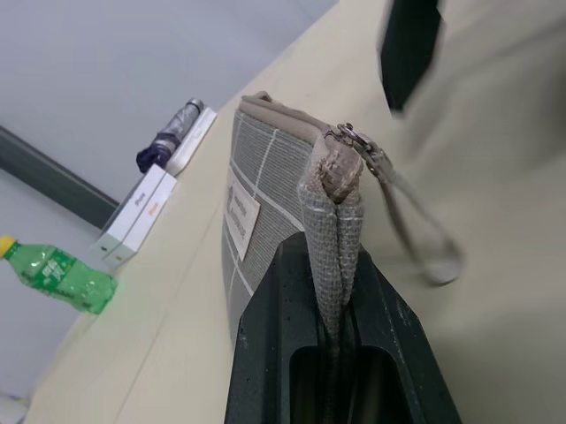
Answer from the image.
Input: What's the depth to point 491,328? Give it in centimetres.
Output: Point 491,328 sits about 9.4 centimetres away.
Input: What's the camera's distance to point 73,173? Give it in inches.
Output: About 34.0 inches from the camera.
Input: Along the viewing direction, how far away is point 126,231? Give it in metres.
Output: 0.521 metres.
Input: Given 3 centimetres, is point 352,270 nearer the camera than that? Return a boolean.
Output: False
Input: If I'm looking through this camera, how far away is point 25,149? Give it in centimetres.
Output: Somewhere near 78.8 centimetres.
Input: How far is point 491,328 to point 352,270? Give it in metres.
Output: That's roughly 0.058 metres.
